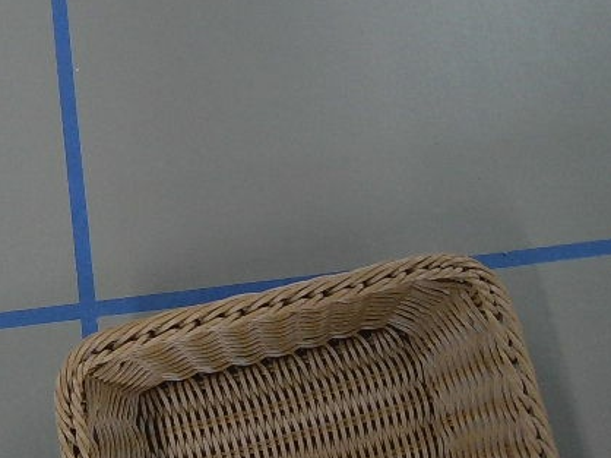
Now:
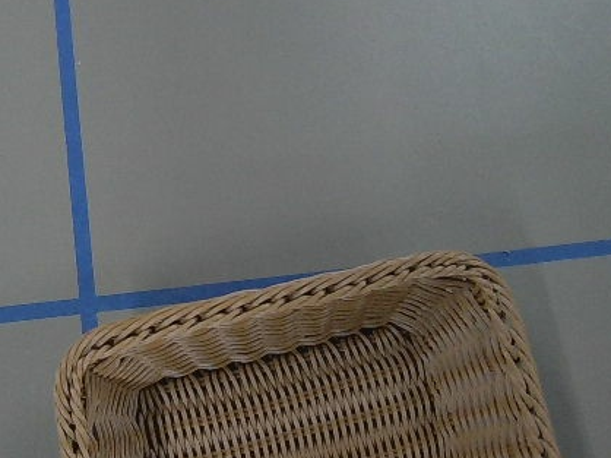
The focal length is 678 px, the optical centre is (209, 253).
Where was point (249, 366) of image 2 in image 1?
[248, 369]
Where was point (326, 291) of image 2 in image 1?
[324, 294]
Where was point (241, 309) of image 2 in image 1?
[240, 312]
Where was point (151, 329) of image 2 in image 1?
[150, 334]
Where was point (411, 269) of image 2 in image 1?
[408, 272]
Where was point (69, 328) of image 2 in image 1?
[69, 333]
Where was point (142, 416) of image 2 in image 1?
[143, 419]
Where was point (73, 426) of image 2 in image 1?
[74, 430]
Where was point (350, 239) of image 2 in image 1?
[348, 241]
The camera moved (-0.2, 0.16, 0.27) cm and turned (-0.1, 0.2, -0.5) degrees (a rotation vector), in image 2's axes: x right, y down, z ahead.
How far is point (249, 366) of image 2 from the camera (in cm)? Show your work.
Same point in image 1: (248, 369)
Lens distortion: small
Without the rotation = (248, 369) rotated by (0.1, -0.2, 0.5) degrees = (245, 368)
Shift in x = 245 - 249 = -4 px, too small to triangulate
Depth by eye ~ 40.6 cm
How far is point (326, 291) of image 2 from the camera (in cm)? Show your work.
Same point in image 1: (324, 294)
Lens distortion: small
Without the rotation = (324, 294) rotated by (0.1, -0.2, 0.5) degrees = (321, 294)
Shift in x = 321 - 326 = -5 px, too small to triangulate
Depth by eye ~ 35.9 cm
